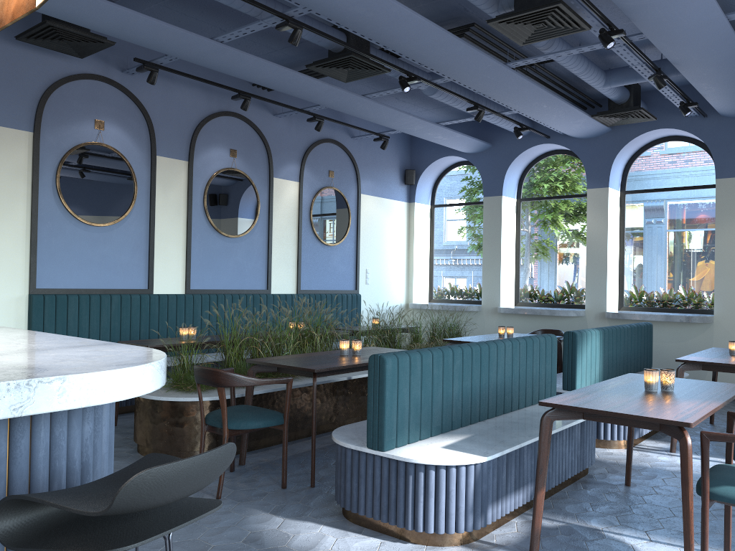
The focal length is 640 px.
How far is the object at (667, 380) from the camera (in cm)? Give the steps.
Opposite edges: (667, 368), (667, 391)
Real span ≈ 12.8 cm
Apparent span = 391 - 368 = 23 px
Distance from the camera = focal length × real span / apparent span = 640 × 12.8 / 23 = 356.2 cm
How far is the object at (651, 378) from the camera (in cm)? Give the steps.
Opposite edges: (651, 368), (651, 392)
Real span ≈ 13.4 cm
Apparent span = 392 - 368 = 24 px
Distance from the camera = focal length × real span / apparent span = 640 × 13.4 / 24 = 357.3 cm
